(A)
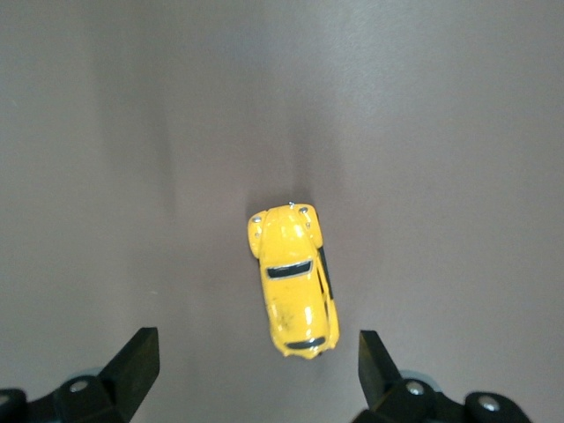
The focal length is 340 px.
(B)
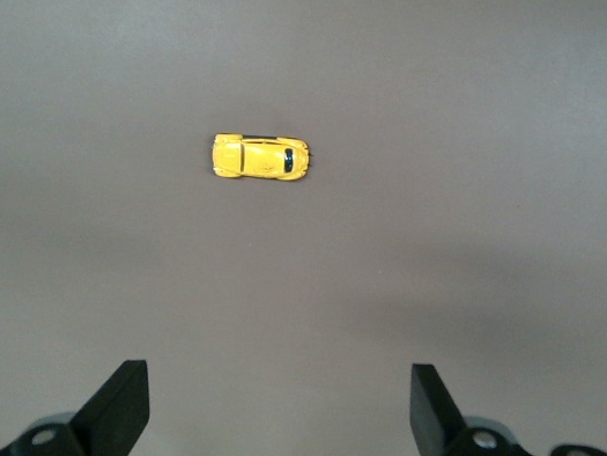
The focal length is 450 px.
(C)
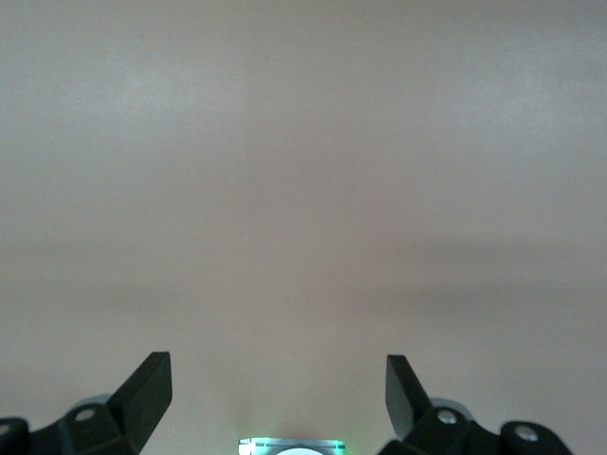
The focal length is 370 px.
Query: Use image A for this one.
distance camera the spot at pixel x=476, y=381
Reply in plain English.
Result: The distance between the camera and the spot at pixel x=476, y=381 comes out to 0.241 m.
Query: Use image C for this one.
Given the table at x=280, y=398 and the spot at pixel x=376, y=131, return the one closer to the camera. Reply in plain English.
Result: Of the table at x=280, y=398 and the spot at pixel x=376, y=131, the lower depth value goes to the spot at pixel x=376, y=131.
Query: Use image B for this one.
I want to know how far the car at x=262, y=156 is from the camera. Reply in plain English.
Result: The camera is separated from the car at x=262, y=156 by 0.475 m.
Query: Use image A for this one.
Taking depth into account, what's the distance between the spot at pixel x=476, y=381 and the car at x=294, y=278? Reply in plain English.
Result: A straight line from the spot at pixel x=476, y=381 to the car at x=294, y=278 would be 0.156 m long.
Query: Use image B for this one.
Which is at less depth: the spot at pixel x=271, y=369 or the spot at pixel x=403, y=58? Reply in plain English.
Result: Looking at the spot at pixel x=271, y=369 and the spot at pixel x=403, y=58, the camera sits closer to the spot at pixel x=403, y=58.
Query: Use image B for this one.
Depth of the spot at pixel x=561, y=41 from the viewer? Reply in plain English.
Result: The camera sees the spot at pixel x=561, y=41 at a depth of 0.461 m.
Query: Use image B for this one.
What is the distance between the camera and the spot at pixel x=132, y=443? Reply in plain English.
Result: By my estimate, the spot at pixel x=132, y=443 is 0.141 m from the camera.
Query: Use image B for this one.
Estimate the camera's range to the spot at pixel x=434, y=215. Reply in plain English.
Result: Seen from the camera, the spot at pixel x=434, y=215 lies at a depth of 0.513 m.
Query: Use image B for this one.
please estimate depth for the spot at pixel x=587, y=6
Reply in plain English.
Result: Seen from the camera, the spot at pixel x=587, y=6 lies at a depth of 0.451 m.
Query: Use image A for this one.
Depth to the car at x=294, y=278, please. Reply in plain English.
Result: The car at x=294, y=278 is at a depth of 0.208 m.
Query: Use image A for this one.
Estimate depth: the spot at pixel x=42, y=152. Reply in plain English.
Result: From the lens, the spot at pixel x=42, y=152 is about 0.240 m away.
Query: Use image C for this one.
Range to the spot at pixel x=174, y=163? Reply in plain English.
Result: The range from the camera to the spot at pixel x=174, y=163 is 0.573 m.
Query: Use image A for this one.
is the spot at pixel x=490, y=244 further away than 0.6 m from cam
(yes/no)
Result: No
